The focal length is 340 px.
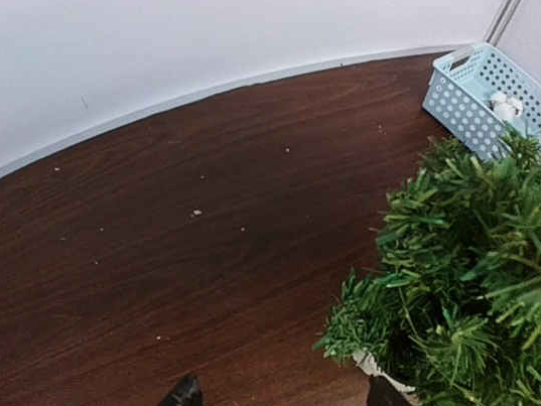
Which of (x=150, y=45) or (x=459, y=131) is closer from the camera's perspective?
(x=150, y=45)

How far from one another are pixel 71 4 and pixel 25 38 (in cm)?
6.8

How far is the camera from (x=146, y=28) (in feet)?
1.216

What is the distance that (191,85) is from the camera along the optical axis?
1.568 feet

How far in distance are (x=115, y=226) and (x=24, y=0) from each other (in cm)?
28.3

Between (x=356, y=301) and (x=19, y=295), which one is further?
(x=19, y=295)

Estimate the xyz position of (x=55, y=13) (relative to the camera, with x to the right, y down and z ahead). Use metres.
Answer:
(-0.245, -0.217, 0.294)

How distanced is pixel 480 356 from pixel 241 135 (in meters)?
0.375

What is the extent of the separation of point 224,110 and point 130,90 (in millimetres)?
138

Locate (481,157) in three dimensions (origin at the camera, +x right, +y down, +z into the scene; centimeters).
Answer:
(31.1, -7.1, 43.5)

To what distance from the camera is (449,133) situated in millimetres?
467

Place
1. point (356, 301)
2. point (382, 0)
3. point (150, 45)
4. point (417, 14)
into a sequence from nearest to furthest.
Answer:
point (356, 301) → point (150, 45) → point (382, 0) → point (417, 14)

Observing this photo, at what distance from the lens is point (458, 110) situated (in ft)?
1.402

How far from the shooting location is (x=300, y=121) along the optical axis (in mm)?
452

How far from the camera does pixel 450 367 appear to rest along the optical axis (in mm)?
120

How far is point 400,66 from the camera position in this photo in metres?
0.546

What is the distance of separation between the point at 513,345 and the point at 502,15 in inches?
32.79

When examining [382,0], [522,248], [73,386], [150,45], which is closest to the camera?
[522,248]

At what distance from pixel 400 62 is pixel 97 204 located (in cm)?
54.2

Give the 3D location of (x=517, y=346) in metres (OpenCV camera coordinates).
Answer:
(0.103, 0.059, 0.107)

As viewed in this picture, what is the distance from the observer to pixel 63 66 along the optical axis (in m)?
0.353

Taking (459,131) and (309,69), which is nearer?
(459,131)

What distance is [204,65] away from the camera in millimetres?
458
